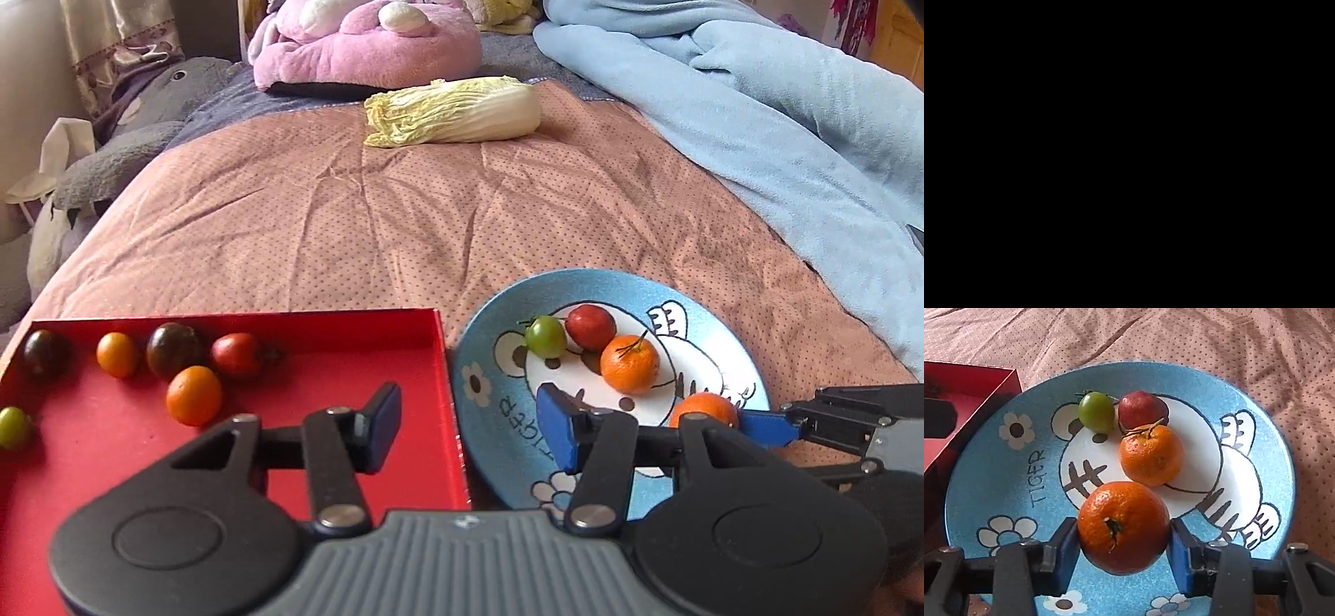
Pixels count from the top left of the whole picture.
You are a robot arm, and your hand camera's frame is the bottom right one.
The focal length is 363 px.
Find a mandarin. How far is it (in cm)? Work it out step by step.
Pixel: (1122, 533)
Edges: (1089, 560), (1156, 494)
Span in the image = sqrt((1156 - 1089)^2 + (560 - 494)^2) = 94 px
Physical span: about 3.5 cm
Depth = focal length * physical span / span in the image = 363 * 3.5 / 94 = 13.5 cm
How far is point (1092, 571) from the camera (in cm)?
18.4
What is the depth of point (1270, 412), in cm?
24.3
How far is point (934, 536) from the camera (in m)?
0.201
